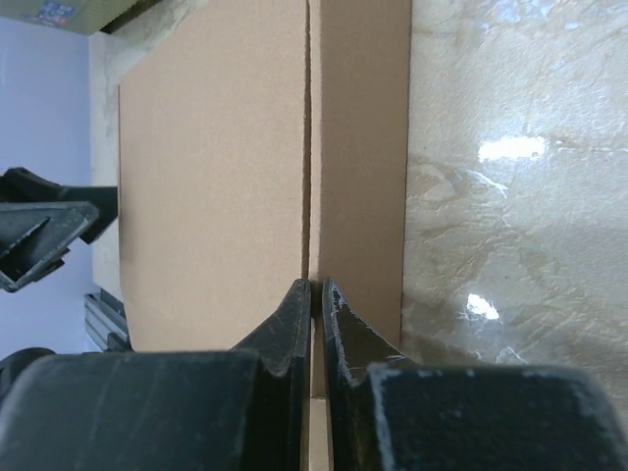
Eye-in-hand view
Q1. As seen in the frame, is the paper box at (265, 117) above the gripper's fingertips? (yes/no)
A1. yes

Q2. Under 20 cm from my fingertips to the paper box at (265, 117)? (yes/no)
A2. yes

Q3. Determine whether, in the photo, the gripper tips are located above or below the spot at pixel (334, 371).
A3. above

